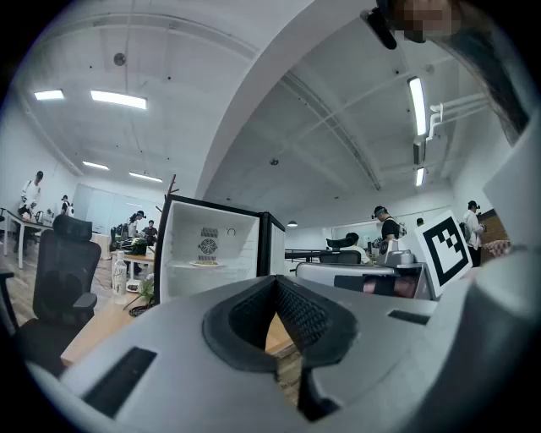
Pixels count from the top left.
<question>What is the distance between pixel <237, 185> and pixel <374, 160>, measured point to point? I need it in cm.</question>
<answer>Best guess: 441.8 centimeters.</answer>
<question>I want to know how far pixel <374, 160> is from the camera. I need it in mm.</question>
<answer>2889 millimeters or so.</answer>
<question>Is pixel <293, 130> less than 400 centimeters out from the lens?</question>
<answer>Yes.</answer>
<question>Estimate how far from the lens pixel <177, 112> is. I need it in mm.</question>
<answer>It's roughly 1818 millimeters from the lens.</answer>
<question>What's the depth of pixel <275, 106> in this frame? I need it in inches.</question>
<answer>Close to 74.5 inches.</answer>
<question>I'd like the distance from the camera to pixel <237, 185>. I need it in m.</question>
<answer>Estimated at 4.359 meters.</answer>
